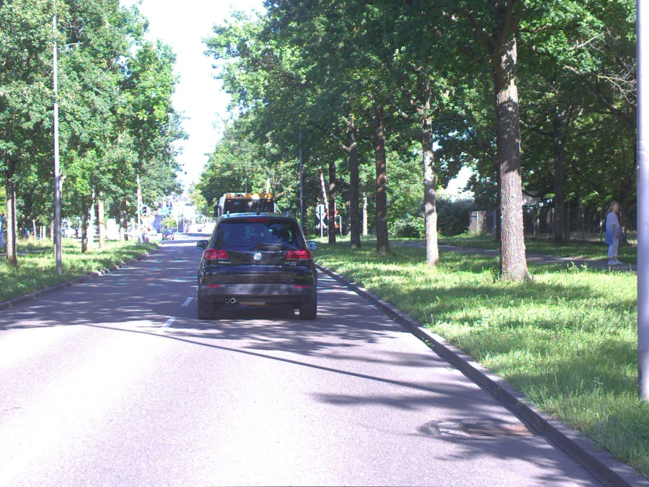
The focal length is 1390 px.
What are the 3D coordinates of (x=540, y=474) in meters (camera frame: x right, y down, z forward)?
(1.32, 1.41, 8.54)

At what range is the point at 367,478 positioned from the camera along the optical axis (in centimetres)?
838

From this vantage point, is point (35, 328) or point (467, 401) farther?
point (35, 328)

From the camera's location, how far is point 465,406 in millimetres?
11761

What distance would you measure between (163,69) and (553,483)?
159 ft

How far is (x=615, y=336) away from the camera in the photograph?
15260mm

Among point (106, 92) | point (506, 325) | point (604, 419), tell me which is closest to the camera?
point (604, 419)

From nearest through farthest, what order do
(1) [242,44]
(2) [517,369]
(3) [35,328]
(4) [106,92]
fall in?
1. (2) [517,369]
2. (3) [35,328]
3. (4) [106,92]
4. (1) [242,44]

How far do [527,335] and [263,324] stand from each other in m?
5.87

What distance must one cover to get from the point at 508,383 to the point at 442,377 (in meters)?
1.32

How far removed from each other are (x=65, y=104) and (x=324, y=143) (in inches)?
1159

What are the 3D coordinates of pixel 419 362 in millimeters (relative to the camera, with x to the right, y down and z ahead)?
(1048, 1302, 15360)

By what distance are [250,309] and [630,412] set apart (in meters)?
11.5

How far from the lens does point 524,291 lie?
79.8 feet

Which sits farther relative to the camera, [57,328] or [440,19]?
[440,19]

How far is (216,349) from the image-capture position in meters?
16.6

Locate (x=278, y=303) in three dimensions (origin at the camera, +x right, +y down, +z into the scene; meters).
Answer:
(-0.68, 0.88, 20.41)

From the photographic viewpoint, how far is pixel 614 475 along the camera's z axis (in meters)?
7.98

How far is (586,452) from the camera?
895cm

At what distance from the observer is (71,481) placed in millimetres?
8263

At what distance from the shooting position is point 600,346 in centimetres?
1438

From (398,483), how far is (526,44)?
19.0 metres
